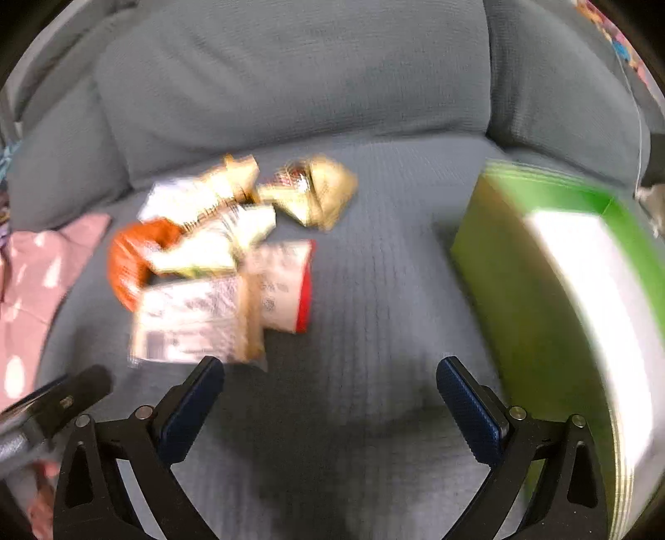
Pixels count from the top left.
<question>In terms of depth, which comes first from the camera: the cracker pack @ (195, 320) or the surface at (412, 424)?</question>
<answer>It looks like the surface at (412, 424) is nearer.</answer>
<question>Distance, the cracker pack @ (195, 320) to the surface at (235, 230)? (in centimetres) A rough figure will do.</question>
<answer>Roughly 8 centimetres.</answer>
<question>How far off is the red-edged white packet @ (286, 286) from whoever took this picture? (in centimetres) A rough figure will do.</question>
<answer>17 centimetres.</answer>
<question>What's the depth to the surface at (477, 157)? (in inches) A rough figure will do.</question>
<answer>Maybe 11 inches.</answer>
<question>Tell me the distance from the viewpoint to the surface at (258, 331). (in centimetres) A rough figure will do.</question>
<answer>I'd estimate 14 centimetres.</answer>
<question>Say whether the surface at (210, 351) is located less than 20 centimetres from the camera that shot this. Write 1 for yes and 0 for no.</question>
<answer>1</answer>
